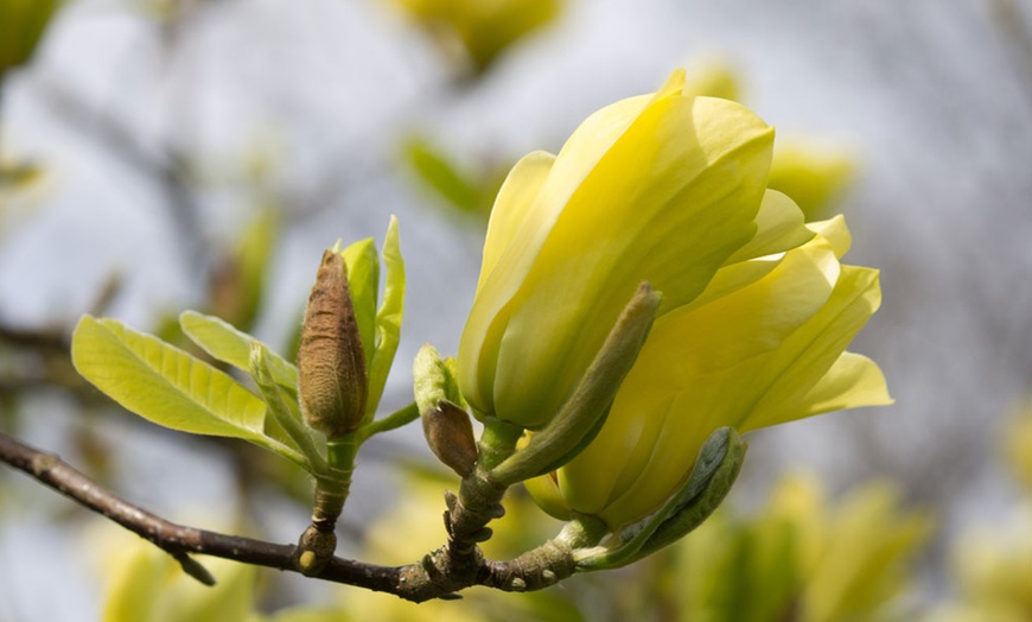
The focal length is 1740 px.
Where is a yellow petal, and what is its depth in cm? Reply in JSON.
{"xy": [632, 240], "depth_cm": 29.0}
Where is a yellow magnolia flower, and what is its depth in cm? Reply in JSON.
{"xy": [728, 374], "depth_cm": 30.6}
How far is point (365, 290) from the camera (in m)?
0.322
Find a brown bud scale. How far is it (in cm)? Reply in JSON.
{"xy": [331, 355], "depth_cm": 30.0}
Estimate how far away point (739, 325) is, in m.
0.303
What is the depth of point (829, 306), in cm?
30.7
